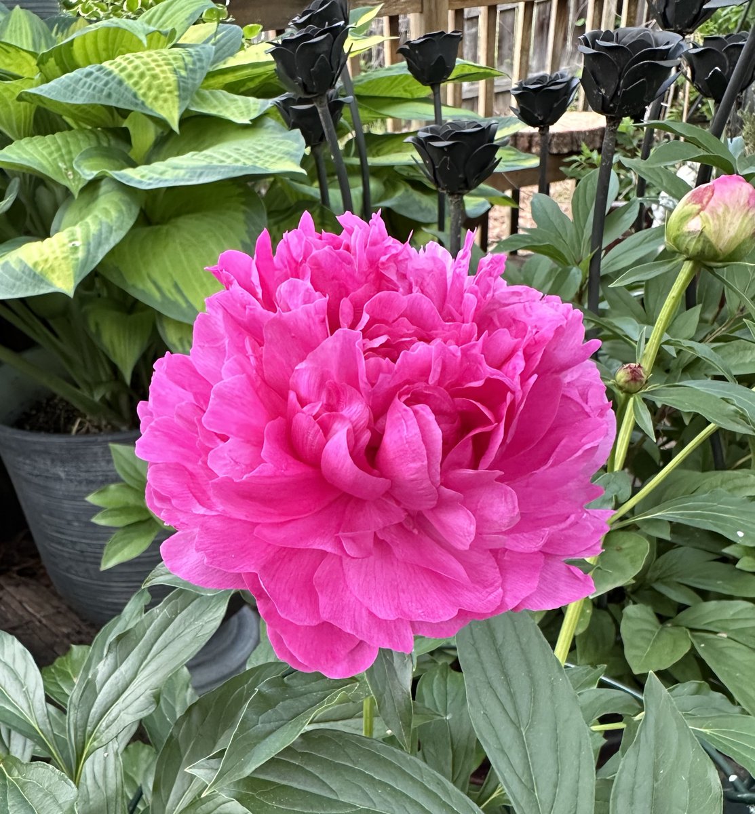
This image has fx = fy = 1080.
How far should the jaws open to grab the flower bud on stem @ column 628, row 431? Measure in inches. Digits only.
1.6
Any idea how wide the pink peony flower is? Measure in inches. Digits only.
6.3
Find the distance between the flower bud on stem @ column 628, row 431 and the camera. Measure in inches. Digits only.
21.6
